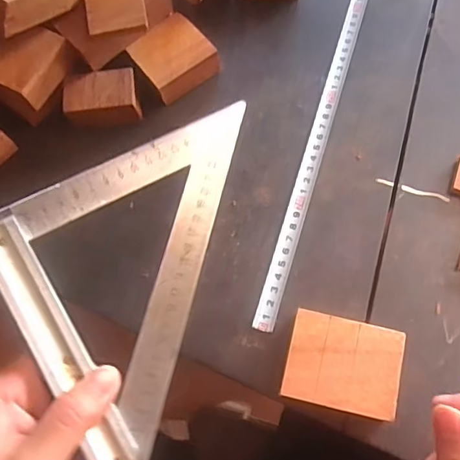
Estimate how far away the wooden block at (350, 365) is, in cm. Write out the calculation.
Opposite edges: (287, 354), (400, 381)
Actual size ≈ 7.8 cm
Size in the image = √((400 − 287)² + (381 − 354)²) = 116 px
Focal length ≈ 500 px
Depth = focal length × actual size / size in the image = 500 × 7.8 / 116 = 33.6 cm
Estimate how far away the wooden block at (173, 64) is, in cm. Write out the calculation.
Opposite edges: (153, 26), (198, 86)
Actual size ≈ 6.3 cm
Size in the image = √((198 − 153)² + (86 − 26)²) = 75 px
Depth = focal length × actual size / size in the image = 500 × 6.3 / 75 = 42.0 cm
